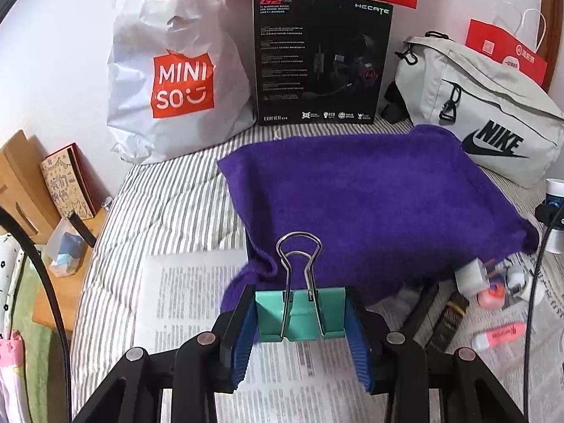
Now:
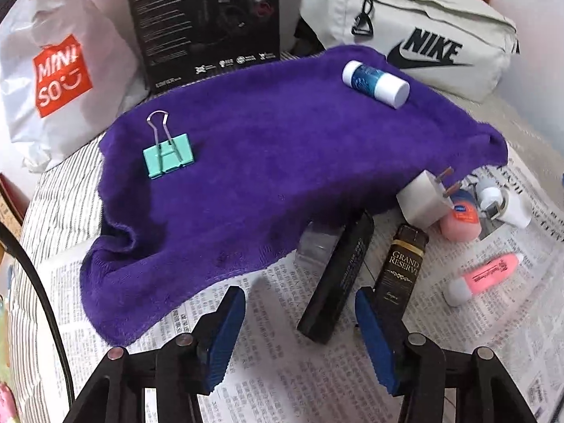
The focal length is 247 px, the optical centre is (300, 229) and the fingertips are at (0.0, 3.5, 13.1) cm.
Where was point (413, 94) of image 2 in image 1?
[478, 183]
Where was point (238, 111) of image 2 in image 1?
[344, 170]
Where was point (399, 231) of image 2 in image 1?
[452, 296]
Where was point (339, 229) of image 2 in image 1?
[418, 288]
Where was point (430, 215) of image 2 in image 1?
[473, 289]
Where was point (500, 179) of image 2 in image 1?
[528, 265]
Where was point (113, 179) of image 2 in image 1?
[247, 206]
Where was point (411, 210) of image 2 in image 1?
[462, 284]
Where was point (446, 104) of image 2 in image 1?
[500, 197]
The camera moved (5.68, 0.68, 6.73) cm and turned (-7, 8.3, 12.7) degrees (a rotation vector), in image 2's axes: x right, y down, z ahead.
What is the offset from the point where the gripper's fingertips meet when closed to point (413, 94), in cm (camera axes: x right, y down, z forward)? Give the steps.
Match in image 1: (478, 183)
Lens distortion: too large to triangulate
Depth by eye ≈ 23.3 cm
Right of the camera ≈ 13.2 cm
Down from the camera ≈ -15.7 cm
Offset = (right, down, depth) - fingertips = (13.2, -15.7, 23.3) - (0.0, 3.5, 13.1) = (13.2, -19.2, 10.2) cm
Between the fingers? no
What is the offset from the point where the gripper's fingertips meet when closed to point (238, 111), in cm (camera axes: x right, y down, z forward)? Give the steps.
Match in image 1: (344, 170)
Lens distortion: too large to triangulate
Depth by eye ≈ 23.1 cm
Right of the camera ≈ -6.5 cm
Down from the camera ≈ -12.4 cm
Offset = (right, down, depth) - fingertips = (-6.5, -12.4, 23.1) - (0.0, 3.5, 13.1) = (-6.5, -15.9, 10.0) cm
Between the fingers? no
